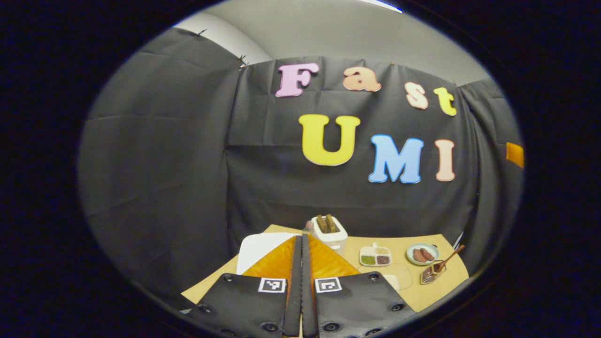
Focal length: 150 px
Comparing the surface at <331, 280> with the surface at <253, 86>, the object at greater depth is the surface at <253, 86>.
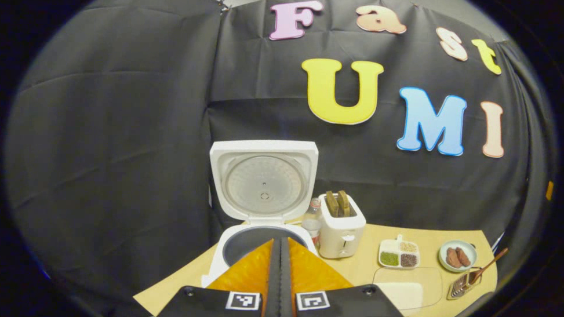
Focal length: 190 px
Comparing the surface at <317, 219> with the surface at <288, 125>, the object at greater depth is the surface at <288, 125>.
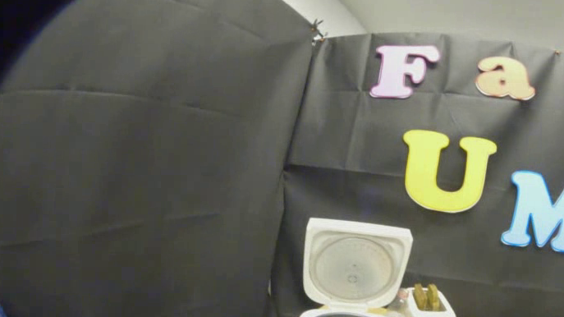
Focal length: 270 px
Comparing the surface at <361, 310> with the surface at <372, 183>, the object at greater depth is the surface at <372, 183>.
